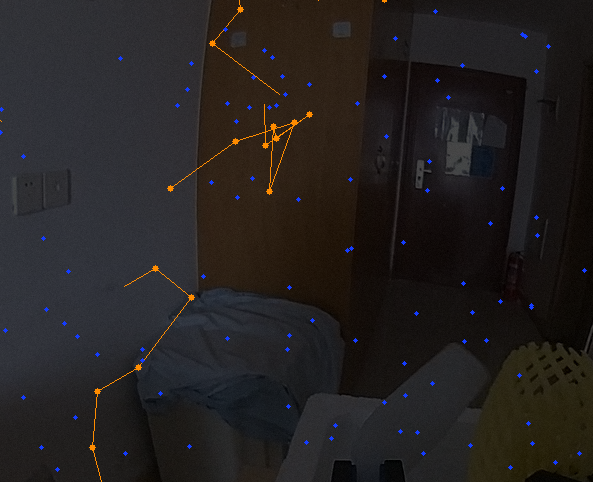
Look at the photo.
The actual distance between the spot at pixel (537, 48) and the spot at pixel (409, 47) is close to 4 ft.
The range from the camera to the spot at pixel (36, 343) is 3 ft.
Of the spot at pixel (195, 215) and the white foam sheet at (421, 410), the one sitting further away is the spot at pixel (195, 215).
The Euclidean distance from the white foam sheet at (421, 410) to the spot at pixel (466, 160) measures 13 ft.
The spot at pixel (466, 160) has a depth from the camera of 12 ft.
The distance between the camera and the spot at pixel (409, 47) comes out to 11 ft.
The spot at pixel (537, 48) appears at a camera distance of 11 ft.
